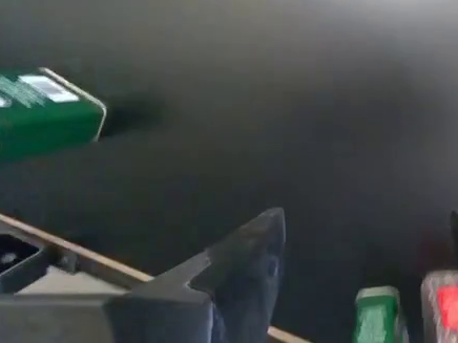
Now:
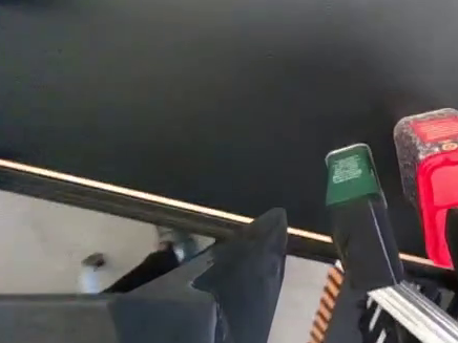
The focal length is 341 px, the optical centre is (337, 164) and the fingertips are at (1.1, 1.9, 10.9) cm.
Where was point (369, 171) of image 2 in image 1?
[393, 332]
